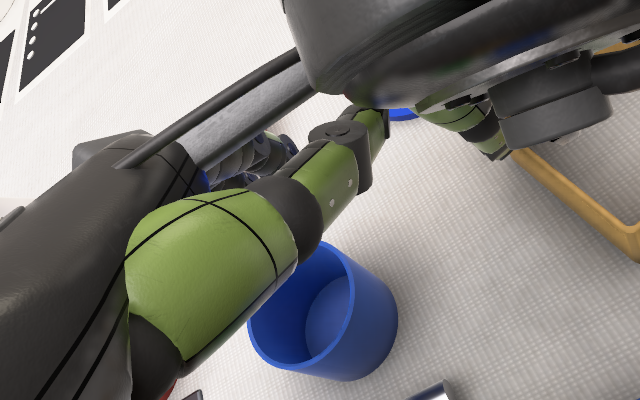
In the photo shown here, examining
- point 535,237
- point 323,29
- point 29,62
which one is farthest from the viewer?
point 29,62

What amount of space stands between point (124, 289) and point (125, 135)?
6.0 centimetres

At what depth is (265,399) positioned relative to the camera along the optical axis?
1.201ft

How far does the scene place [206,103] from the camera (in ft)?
0.382

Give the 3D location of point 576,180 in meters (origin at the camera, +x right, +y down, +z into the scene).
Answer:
(0.146, -0.011, 0.309)

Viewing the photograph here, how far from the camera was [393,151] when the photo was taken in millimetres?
390

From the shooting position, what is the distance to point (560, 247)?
299 mm

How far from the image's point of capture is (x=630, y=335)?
0.264 m

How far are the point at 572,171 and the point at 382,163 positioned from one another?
12.8cm

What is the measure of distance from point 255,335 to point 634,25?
0.287 meters

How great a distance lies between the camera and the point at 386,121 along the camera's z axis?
0.167m

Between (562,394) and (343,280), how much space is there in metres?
0.150

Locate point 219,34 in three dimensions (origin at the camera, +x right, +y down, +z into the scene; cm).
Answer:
(-10.9, -17.9, 58.8)

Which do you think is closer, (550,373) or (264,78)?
(264,78)

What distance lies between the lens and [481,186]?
13.40 inches

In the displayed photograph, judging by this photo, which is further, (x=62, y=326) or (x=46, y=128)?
(x=46, y=128)

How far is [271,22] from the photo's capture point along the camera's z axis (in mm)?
542

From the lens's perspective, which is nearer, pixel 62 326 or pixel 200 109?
pixel 62 326

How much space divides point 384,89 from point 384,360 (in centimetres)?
28.2

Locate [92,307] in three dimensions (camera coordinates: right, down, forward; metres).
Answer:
(-0.035, 0.017, 0.084)

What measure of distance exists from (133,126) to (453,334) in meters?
0.444

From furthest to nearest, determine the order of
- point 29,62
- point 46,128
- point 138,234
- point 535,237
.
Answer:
point 29,62 → point 46,128 → point 535,237 → point 138,234

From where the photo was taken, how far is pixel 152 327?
94 millimetres
